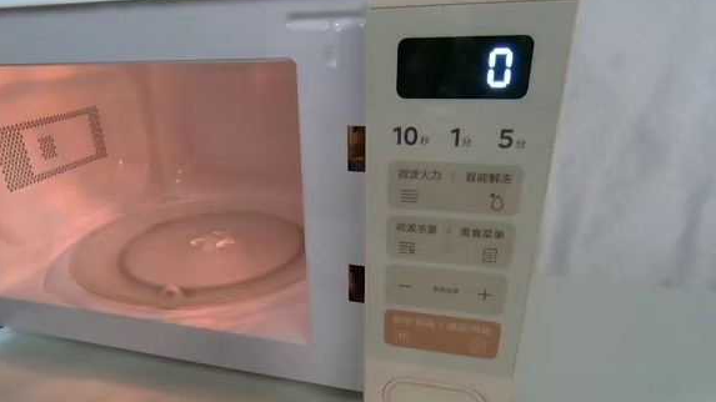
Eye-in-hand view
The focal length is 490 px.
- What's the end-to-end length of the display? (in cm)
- ~5.2 cm.
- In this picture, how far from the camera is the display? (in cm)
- ~20.3 cm.
